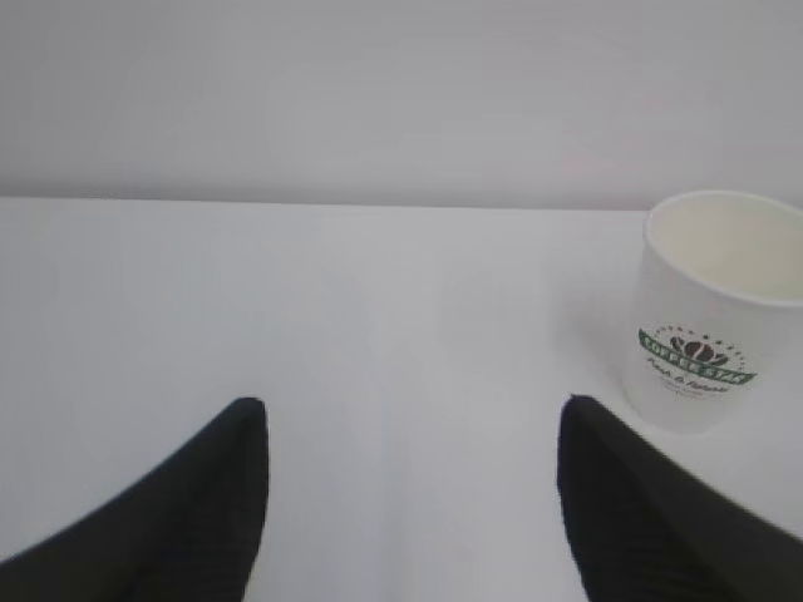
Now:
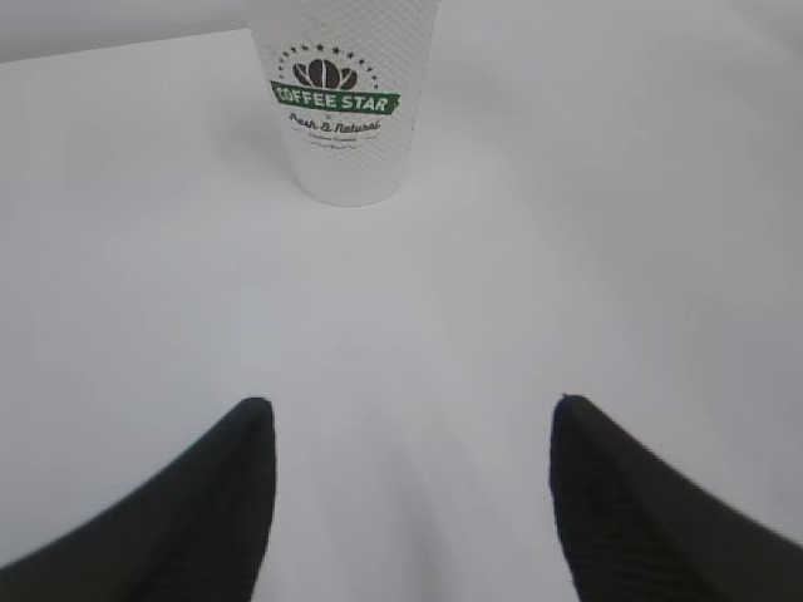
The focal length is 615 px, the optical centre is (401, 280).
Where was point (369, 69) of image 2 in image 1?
[741, 358]
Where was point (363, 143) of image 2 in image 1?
[707, 397]
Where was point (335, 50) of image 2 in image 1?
[718, 342]
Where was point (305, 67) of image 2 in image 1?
[684, 341]
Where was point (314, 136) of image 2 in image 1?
[664, 380]
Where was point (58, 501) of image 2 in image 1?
out of view
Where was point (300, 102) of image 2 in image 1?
[664, 357]
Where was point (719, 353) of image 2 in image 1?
out of view
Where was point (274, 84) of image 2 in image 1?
[643, 334]
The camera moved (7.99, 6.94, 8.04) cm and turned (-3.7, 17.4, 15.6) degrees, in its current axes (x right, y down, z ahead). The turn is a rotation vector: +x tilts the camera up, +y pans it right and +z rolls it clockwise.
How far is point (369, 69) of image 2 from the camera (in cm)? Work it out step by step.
In image 1: (741, 358)
Lens distortion: small
With the camera's turn undone = (741, 358) rotated by (3.7, -17.4, -15.6) degrees = (530, 252)
Shift in y = 252 - 69 = 183 px
Pixels from centre = 252 - 280 = -28 px
Depth = (focal length * move down - pixels from centre * move ahead) / shift = (615 * 6.94 - (-28) * 8.04) / 183 = (4268.1 - (-225.12)) / 183 = 4493.22 / 183 = 24.6 cm
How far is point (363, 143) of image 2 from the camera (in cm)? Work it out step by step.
In image 1: (707, 397)
Lens distortion: small
With the camera's turn undone = (707, 397) rotated by (3.7, -17.4, -15.6) degrees = (512, 293)
Shift in y = 293 - 143 = 150 px
Pixels from centre = 293 - 280 = 13 px
Depth = (focal length * move down - pixels from centre * move ahead) / shift = (615 * 6.94 - 13 * 8.04) / 150 = (4268.1 - 104.52) / 150 = 4163.58 / 150 = 27.8 cm
